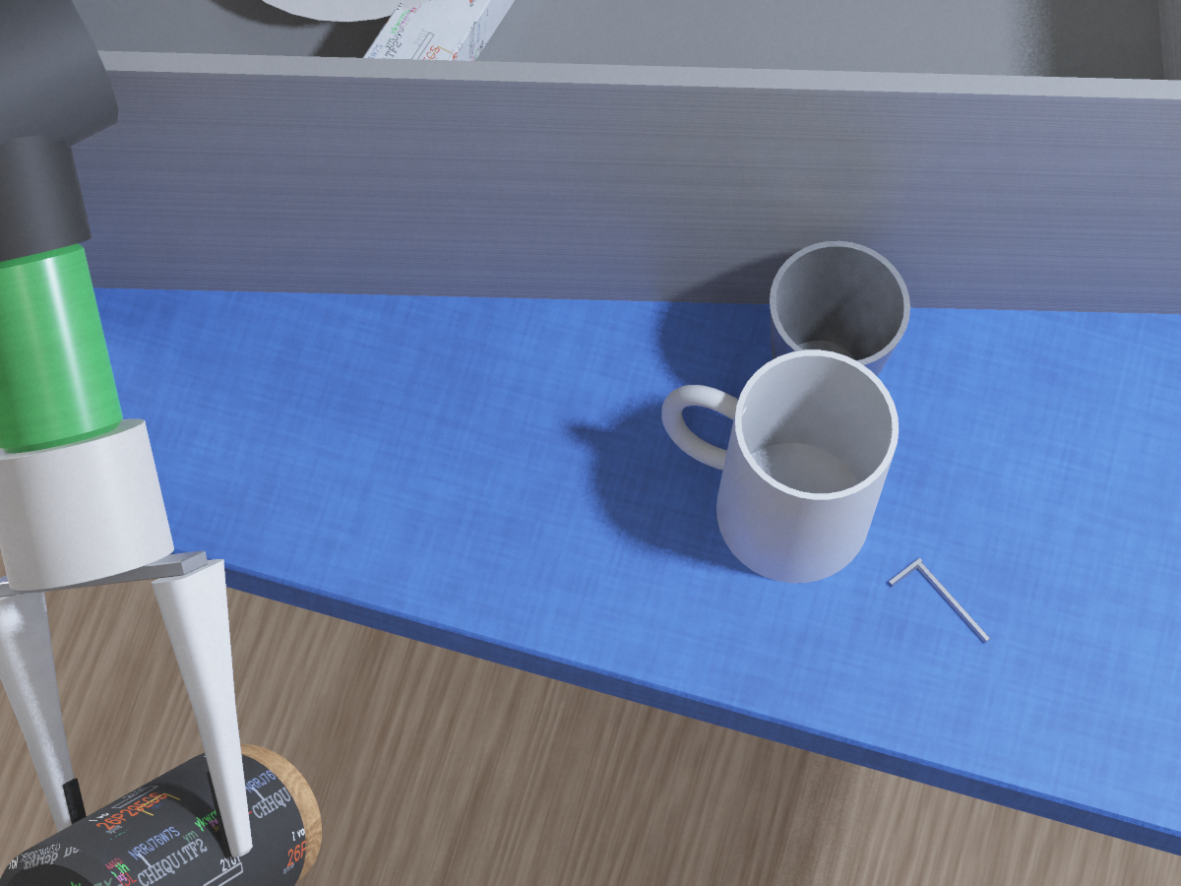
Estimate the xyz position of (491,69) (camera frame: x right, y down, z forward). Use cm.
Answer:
(-4.5, -16.8, 149.7)

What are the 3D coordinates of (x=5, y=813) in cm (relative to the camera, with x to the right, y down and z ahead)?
(-40.3, 25.5, 229.0)

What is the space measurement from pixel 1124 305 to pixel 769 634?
0.848 ft

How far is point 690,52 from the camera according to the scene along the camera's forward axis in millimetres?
1756

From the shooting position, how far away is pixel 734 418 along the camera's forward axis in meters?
1.56

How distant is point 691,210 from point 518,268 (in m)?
0.11

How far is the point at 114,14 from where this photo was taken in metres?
1.75

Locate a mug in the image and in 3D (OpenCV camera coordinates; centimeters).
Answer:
(802, 447), at (10.6, 0.2, 166.6)

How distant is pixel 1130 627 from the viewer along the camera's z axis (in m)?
1.64

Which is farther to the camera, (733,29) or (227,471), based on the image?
(733,29)

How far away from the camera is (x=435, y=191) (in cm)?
159.1

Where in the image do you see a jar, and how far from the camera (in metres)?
(184,834), 1.339 metres

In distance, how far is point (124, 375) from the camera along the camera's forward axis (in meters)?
1.67

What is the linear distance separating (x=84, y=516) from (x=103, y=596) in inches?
41.51

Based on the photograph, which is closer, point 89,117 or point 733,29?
point 89,117

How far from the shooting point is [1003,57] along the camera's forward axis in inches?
69.46

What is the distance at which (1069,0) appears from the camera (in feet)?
5.84

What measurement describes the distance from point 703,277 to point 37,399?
1.495ft

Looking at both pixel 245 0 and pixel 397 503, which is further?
pixel 245 0
